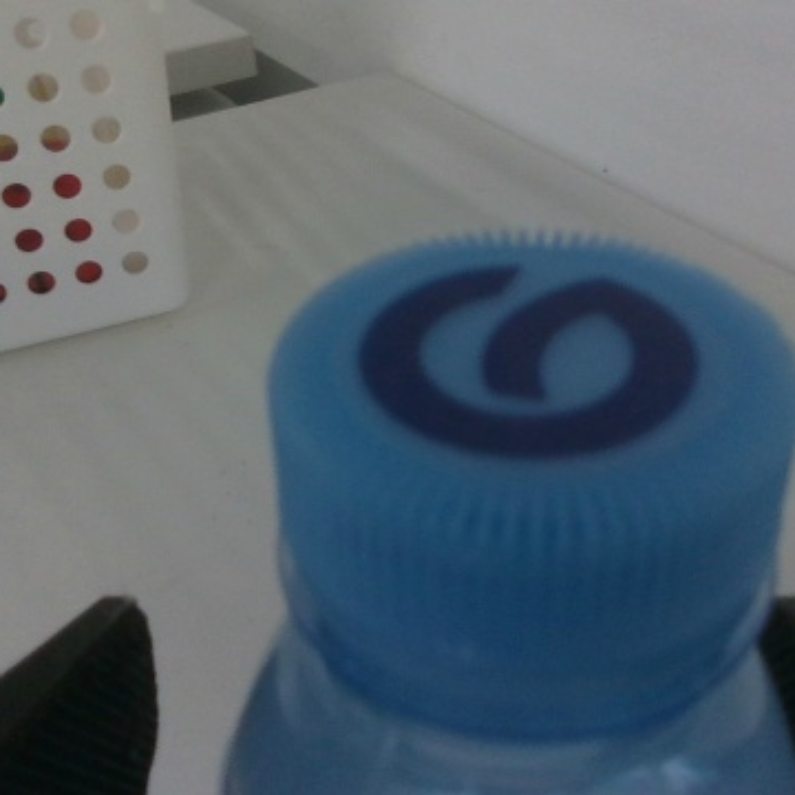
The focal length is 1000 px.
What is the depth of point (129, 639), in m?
0.11
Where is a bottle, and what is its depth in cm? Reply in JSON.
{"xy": [535, 394], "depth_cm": 32.0}
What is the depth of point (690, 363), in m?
0.33
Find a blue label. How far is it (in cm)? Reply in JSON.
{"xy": [568, 431], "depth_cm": 30.3}
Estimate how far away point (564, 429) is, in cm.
30.4
